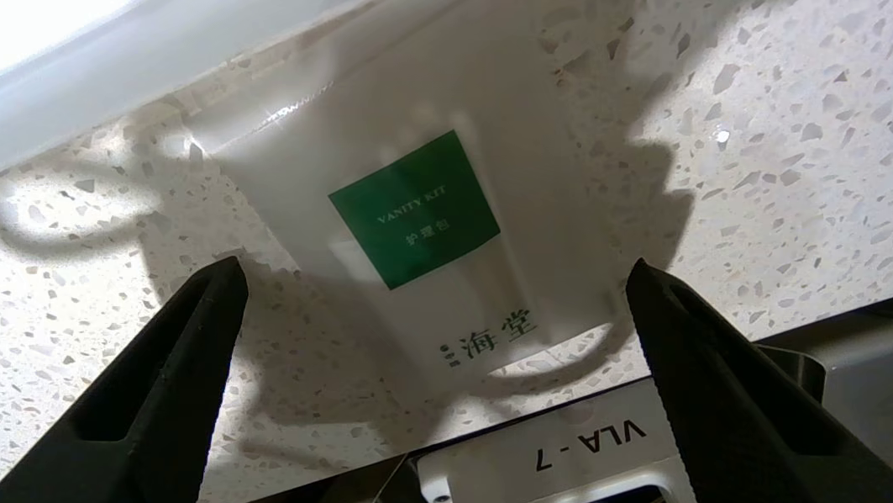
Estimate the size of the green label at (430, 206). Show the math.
Real size ≈ 3.0 cm
Edge pixels: (360, 244), (477, 182)
Size in pixels = sqrt((477 - 360)^2 + (244 - 182)^2) = 132 px
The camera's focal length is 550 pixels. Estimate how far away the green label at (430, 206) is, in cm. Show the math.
Depth = focal length * real size / size in pixels = 550 * 3.0 / 132 = 12.5 cm
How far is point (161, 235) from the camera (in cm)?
12.2
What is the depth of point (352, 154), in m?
0.113
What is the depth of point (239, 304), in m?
0.131
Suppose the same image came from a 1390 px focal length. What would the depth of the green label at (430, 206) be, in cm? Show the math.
Depth = focal length * real size / size in pixels = 1390 * 3.0 / 132 = 31.6 cm
